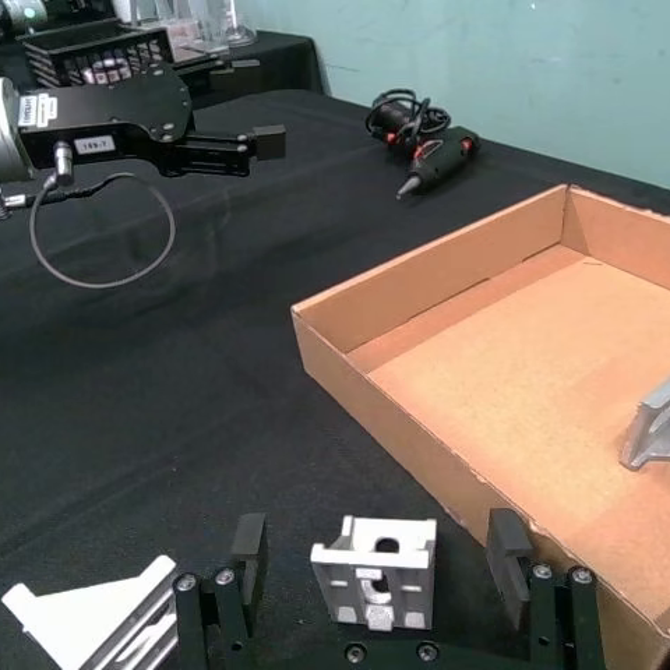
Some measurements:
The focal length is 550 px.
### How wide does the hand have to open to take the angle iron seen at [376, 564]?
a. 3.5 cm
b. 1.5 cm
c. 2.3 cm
a

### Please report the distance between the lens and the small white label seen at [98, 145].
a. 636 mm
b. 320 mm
b

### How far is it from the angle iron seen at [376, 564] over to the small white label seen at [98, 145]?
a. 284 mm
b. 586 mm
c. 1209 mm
a

